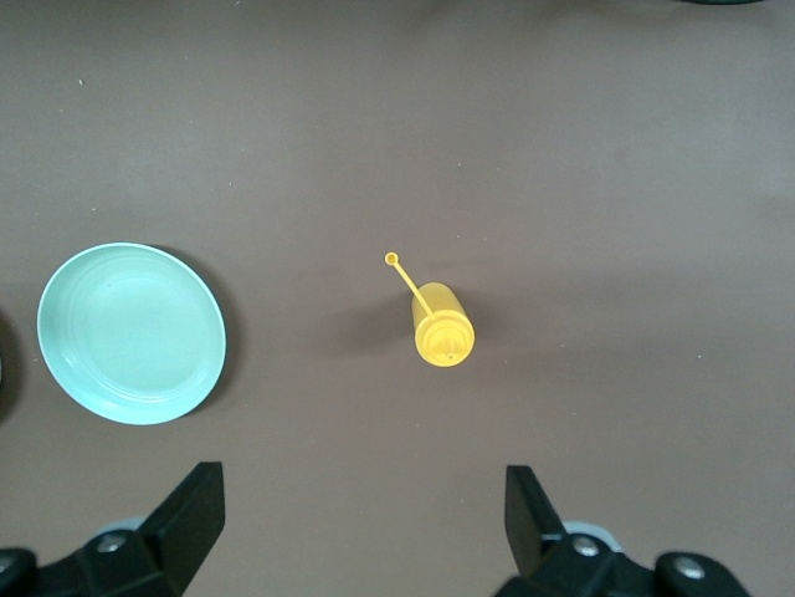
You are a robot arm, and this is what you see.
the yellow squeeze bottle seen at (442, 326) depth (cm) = 38
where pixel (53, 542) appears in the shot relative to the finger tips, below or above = below
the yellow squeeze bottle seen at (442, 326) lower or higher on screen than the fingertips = higher
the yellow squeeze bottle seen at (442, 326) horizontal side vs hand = right
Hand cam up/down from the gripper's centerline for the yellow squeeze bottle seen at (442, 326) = up
